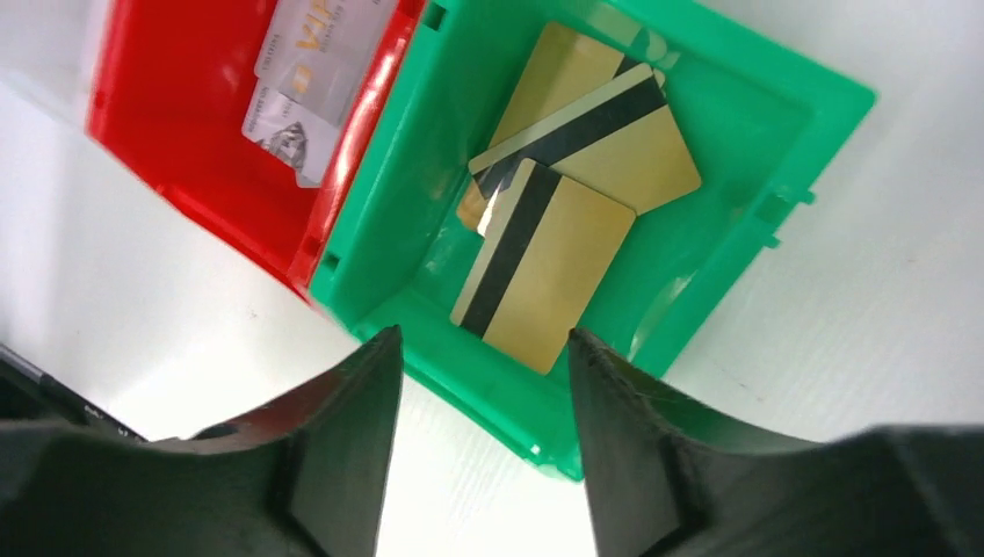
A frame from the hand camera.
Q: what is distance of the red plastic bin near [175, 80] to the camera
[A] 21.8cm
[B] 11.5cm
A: [A]
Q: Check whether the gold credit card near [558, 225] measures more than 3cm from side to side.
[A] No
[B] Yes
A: [B]
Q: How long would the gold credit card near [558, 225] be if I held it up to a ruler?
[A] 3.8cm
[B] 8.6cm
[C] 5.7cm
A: [B]
